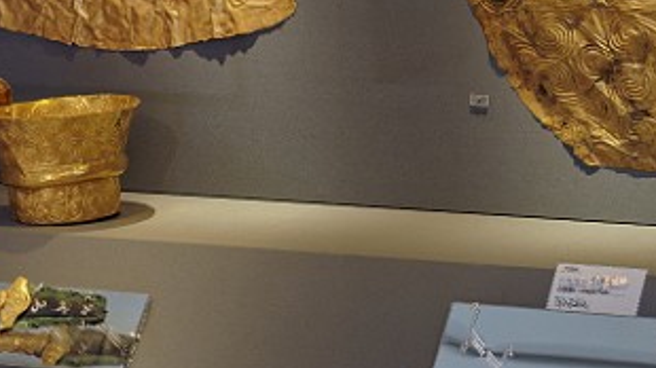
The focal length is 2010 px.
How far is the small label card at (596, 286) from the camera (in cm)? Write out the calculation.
Edges: (550, 285), (642, 293)
Physical span ~ 16.5 cm
Span in the image = sqrt((642 - 550)**2 + (293 - 285)**2) = 92 px
Depth = focal length * physical span / span in the image = 2010 * 16.5 / 92 = 360.5 cm
